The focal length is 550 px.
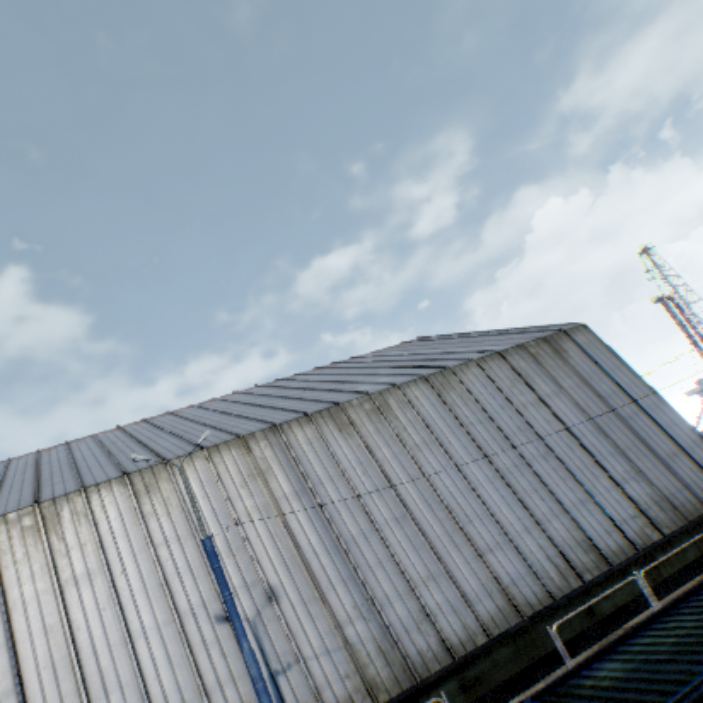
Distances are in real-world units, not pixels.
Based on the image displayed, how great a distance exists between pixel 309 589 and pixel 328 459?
15.9 feet

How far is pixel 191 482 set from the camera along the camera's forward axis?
1805 cm

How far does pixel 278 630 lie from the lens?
1570 cm

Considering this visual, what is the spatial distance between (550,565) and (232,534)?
11083mm

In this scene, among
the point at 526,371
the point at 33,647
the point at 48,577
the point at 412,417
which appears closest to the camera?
the point at 33,647

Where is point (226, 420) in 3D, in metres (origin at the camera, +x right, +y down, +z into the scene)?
(-5.69, 3.20, 23.78)

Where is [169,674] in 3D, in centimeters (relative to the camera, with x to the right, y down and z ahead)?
(-506, 906, 1409)

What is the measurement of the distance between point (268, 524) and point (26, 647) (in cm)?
785

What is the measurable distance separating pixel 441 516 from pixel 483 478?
2625mm

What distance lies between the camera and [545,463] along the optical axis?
22714 mm

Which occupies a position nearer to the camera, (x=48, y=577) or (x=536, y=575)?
(x=48, y=577)

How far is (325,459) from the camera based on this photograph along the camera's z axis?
20094 mm

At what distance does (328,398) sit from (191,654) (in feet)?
38.7

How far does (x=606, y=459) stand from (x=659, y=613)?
1391 centimetres

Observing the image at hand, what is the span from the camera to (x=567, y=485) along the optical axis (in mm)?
22256

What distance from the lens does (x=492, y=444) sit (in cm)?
2266

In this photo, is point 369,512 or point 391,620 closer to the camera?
point 391,620

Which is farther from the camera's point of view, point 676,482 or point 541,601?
point 676,482

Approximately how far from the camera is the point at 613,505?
72.8 ft

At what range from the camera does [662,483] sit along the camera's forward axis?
23.6 metres

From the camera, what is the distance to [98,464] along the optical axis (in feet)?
65.8

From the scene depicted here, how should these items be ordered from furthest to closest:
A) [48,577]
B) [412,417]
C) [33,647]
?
1. [412,417]
2. [48,577]
3. [33,647]

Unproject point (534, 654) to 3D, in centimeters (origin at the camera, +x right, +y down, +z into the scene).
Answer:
(568, 966, 1763)
